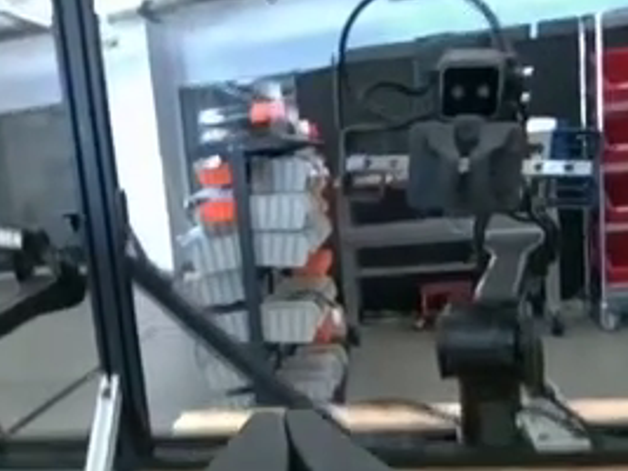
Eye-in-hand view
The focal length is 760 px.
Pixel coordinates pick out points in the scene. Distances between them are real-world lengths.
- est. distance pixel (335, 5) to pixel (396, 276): 1.81 meters.
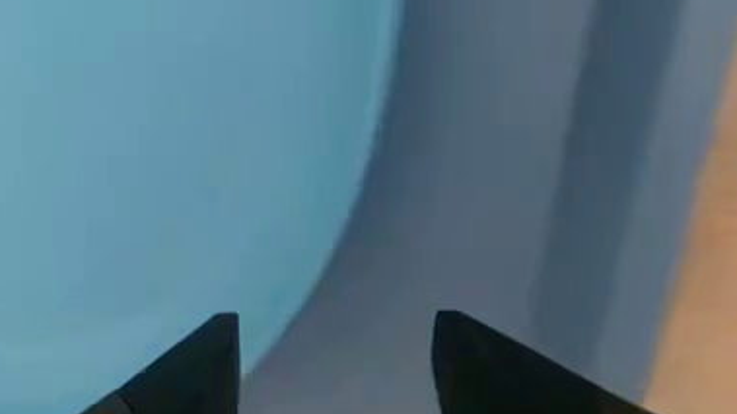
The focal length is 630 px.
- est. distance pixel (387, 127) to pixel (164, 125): 0.06 meters.
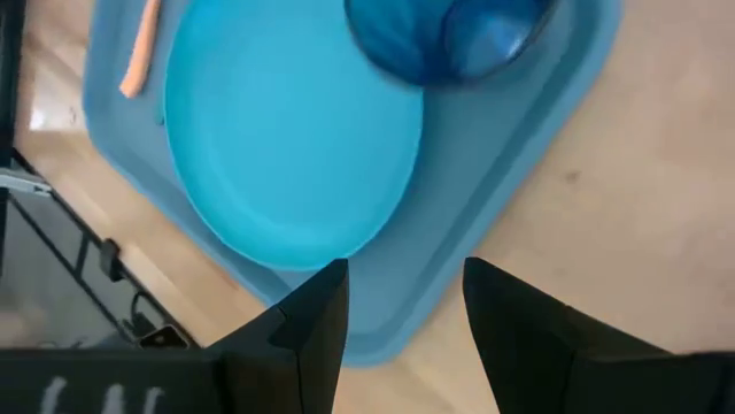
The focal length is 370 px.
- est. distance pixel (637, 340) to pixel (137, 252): 0.52 meters.
